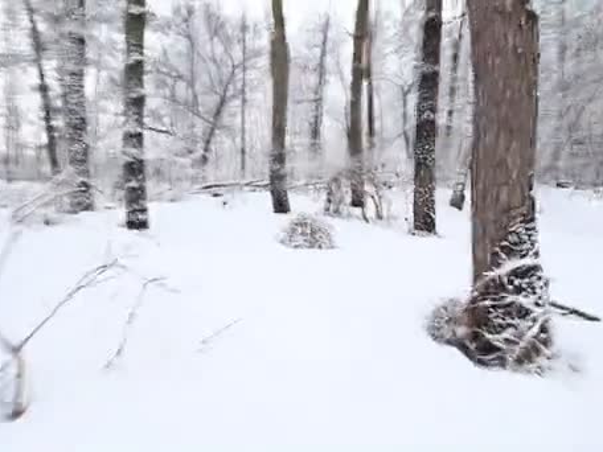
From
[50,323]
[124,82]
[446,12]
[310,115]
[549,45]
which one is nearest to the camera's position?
[50,323]

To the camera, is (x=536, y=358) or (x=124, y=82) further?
(x=124, y=82)

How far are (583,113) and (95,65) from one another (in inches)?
586

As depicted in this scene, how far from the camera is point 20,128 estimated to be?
11265 millimetres

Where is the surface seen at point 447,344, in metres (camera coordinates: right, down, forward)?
(0.79, 0.65, 2.24)

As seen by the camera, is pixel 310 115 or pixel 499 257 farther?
pixel 310 115

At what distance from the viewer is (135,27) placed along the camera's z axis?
16.1ft

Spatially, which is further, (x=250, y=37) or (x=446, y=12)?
(x=250, y=37)

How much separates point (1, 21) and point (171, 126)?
227 inches

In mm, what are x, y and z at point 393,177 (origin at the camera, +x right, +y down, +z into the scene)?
(1670, -895, 7422)

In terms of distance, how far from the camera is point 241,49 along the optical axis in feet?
59.0

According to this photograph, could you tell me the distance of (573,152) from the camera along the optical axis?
50.8ft

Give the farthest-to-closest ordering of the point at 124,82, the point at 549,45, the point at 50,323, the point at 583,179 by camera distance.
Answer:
the point at 583,179
the point at 549,45
the point at 124,82
the point at 50,323

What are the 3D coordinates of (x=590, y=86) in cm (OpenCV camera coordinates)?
(775, -378, 1137)

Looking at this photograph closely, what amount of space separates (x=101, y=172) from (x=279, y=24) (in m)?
4.27

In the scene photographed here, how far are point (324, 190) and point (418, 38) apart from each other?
11.5 ft

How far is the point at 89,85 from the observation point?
877cm

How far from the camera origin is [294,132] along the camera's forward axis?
1870cm

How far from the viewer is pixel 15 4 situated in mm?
8939

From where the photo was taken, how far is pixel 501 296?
83.9 inches

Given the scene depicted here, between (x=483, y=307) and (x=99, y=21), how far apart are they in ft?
28.5

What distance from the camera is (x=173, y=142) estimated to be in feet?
20.7

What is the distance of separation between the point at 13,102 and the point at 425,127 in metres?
11.5
